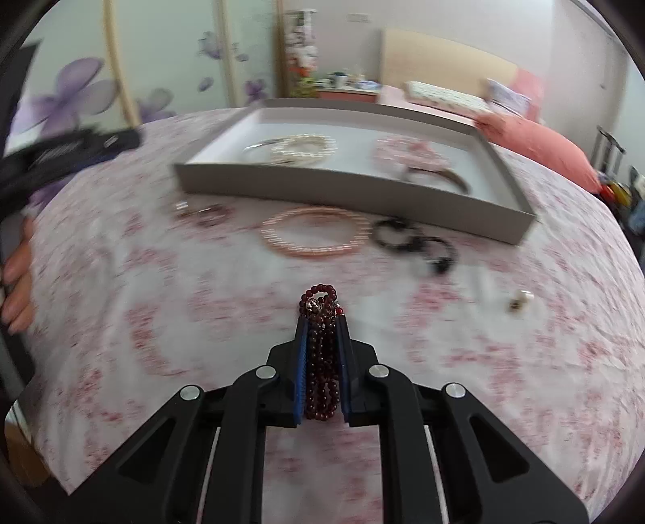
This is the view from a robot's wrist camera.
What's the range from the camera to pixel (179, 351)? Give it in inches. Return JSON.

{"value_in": 4.7}

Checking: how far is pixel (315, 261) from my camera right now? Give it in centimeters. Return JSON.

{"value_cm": 15.9}

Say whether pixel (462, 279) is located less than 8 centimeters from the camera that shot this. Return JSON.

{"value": false}

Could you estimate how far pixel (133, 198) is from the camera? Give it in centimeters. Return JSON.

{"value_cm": 22.0}

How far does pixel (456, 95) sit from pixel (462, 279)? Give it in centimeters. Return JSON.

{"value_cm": 197.6}

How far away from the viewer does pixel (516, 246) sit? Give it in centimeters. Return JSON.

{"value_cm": 16.7}

